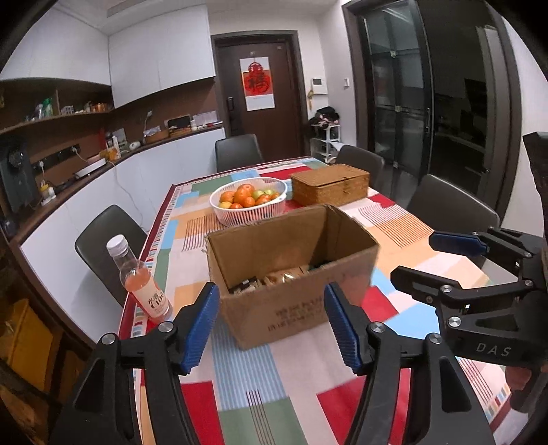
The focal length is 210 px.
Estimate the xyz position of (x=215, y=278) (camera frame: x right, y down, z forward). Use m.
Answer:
(-0.075, 0.061, 0.270)

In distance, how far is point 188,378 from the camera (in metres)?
0.266

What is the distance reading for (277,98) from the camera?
6.942ft

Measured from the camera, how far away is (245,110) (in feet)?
6.918

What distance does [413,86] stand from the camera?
100.3 centimetres

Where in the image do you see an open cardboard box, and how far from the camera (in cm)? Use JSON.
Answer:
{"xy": [291, 301], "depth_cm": 26.2}

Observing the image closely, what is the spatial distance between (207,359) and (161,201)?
1.968 metres

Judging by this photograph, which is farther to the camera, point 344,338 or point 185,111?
point 185,111

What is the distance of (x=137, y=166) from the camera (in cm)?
160.8

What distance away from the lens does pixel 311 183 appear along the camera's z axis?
24.26 inches

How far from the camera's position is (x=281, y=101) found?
2147 mm

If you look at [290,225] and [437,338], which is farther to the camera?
[290,225]

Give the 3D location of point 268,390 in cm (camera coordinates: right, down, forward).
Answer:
(-0.5, 23.3, 24.9)

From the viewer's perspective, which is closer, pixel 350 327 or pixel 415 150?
pixel 350 327

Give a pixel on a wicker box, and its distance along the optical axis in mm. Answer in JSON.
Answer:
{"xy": [330, 186], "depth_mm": 619}

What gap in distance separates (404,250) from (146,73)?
2.221 meters

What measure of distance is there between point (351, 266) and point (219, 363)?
0.847ft

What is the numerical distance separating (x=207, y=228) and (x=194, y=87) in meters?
1.875

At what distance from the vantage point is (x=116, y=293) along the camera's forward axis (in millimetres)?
615
